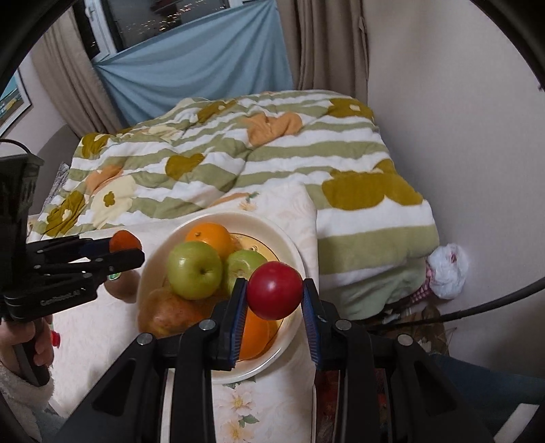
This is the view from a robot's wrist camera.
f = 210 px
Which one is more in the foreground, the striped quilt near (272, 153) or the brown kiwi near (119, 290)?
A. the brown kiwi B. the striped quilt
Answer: A
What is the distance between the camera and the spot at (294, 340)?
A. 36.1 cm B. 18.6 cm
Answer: B
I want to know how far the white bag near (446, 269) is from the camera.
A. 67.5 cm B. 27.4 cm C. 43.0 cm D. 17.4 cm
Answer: C
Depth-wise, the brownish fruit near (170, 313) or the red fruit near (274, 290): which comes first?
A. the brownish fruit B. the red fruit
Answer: B
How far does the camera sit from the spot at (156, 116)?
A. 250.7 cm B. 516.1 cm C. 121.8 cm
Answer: C
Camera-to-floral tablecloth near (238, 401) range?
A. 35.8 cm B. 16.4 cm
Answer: B
